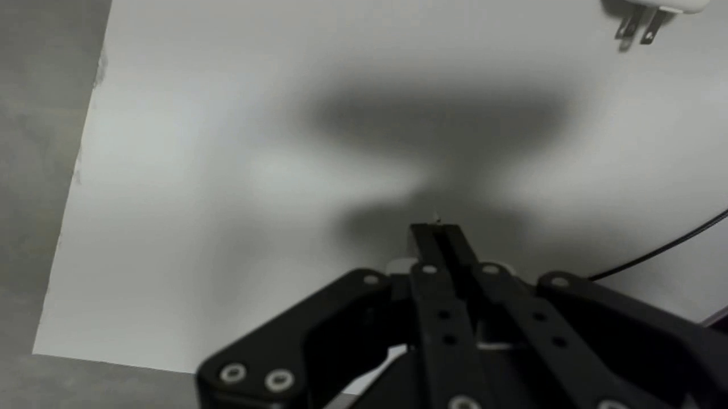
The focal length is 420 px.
viewer distance to the spot at (233, 278) - 0.298 metres
viewer distance to the spot at (162, 193) - 0.243 metres
viewer distance to the spot at (573, 197) - 0.299 metres
viewer distance to the spot at (118, 50) - 0.190 metres
viewer distance to the spot at (32, 150) - 0.215 metres
viewer distance to the spot at (66, 151) - 0.218 metres
viewer distance to the spot at (540, 313) - 0.099 metres
straight-line distance the spot at (32, 150) to the spot at (573, 197) - 0.332 metres
